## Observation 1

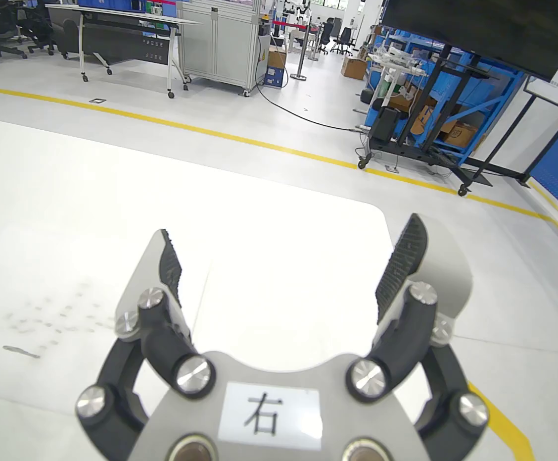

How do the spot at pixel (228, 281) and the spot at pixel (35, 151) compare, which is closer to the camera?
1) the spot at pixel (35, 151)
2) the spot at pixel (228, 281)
2) the spot at pixel (228, 281)
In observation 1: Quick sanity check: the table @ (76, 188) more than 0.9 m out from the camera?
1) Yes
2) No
2) No
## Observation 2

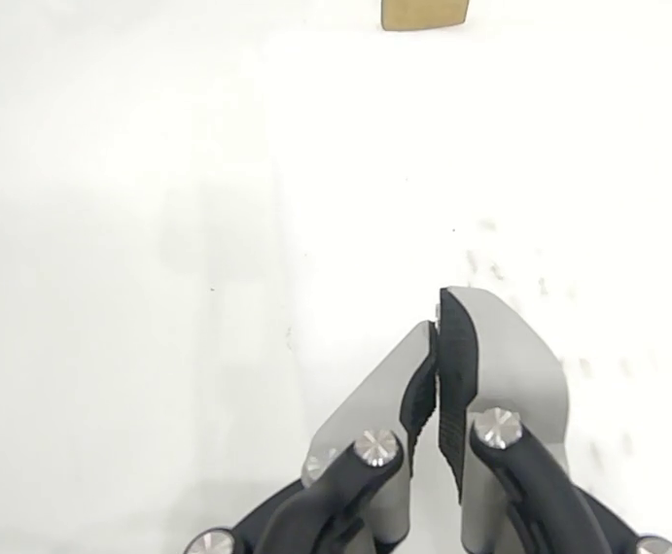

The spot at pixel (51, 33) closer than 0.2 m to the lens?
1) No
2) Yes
1) No
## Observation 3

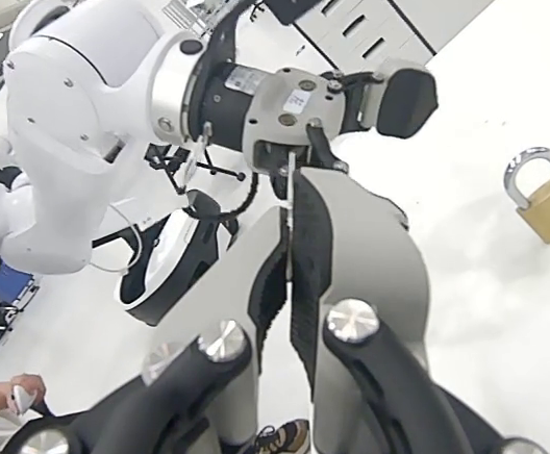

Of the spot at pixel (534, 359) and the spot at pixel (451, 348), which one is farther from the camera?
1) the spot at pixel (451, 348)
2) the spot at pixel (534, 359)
1) the spot at pixel (451, 348)
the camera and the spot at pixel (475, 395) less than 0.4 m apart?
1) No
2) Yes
2) Yes
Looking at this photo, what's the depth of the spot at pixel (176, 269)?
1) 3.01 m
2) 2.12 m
2) 2.12 m
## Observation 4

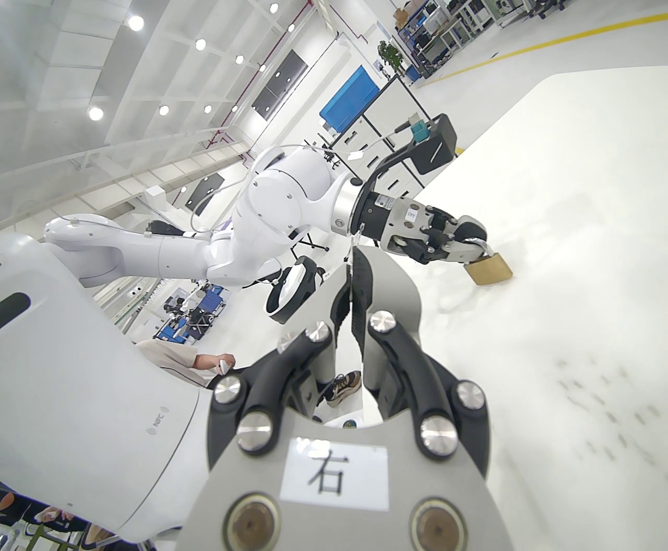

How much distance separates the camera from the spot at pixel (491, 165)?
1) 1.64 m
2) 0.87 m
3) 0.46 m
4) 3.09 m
3) 0.46 m
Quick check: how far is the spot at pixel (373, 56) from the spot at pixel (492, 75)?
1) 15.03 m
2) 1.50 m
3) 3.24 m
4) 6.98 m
3) 3.24 m
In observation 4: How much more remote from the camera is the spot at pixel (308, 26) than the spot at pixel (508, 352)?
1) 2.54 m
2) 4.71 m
2) 4.71 m
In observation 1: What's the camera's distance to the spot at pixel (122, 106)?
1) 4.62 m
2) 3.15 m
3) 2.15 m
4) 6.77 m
3) 2.15 m
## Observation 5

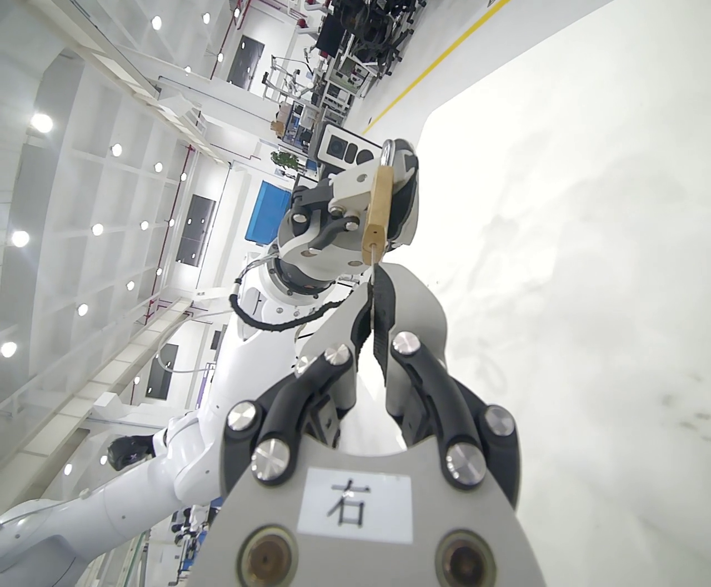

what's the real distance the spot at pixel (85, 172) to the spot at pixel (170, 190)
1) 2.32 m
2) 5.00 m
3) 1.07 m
1) 2.32 m
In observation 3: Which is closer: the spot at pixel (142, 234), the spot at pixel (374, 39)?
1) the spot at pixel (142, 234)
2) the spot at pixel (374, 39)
2) the spot at pixel (374, 39)
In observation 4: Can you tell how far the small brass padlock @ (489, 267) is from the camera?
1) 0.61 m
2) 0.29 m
2) 0.29 m
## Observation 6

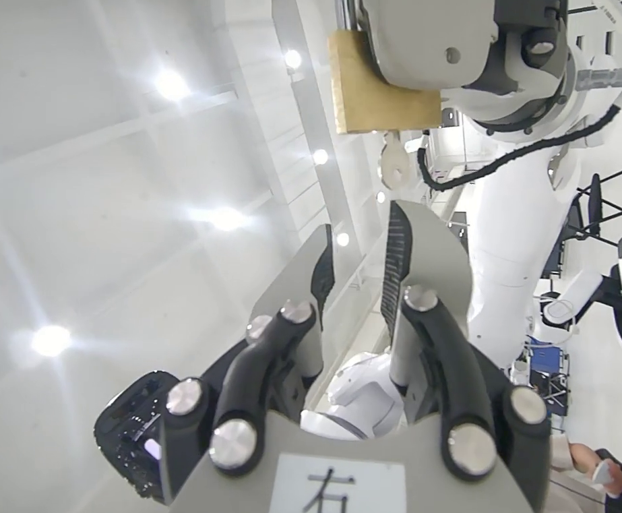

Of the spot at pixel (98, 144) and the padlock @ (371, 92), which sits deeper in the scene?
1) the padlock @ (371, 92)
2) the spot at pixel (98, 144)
2) the spot at pixel (98, 144)
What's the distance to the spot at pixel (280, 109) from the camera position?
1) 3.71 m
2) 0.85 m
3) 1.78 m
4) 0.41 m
1) 3.71 m
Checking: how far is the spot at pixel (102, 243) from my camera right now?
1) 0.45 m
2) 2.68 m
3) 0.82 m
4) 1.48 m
2) 2.68 m
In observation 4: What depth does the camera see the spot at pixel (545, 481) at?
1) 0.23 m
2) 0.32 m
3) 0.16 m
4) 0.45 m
3) 0.16 m
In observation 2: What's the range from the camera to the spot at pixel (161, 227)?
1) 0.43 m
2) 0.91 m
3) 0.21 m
3) 0.21 m
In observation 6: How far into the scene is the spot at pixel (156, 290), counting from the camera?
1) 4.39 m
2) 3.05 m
2) 3.05 m
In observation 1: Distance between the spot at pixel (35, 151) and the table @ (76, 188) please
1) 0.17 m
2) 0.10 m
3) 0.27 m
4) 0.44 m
1) 0.17 m
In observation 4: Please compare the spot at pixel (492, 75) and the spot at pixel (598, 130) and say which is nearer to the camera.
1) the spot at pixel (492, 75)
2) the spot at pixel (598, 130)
2) the spot at pixel (598, 130)
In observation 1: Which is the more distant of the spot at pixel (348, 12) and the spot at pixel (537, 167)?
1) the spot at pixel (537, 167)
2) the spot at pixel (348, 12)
2) the spot at pixel (348, 12)
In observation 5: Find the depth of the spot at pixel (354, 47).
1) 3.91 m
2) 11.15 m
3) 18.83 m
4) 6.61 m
1) 3.91 m
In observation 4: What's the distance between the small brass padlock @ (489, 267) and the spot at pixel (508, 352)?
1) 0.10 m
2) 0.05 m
1) 0.10 m
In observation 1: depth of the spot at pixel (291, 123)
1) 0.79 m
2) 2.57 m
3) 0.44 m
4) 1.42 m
2) 2.57 m
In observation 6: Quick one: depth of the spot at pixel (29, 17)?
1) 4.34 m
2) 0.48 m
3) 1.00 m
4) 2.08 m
4) 2.08 m
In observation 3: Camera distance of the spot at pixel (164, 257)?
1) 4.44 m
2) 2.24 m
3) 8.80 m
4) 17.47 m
2) 2.24 m
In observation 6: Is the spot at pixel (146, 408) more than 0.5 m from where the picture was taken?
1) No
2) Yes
2) Yes
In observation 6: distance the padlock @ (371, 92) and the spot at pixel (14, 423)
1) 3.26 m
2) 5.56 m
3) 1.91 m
1) 3.26 m
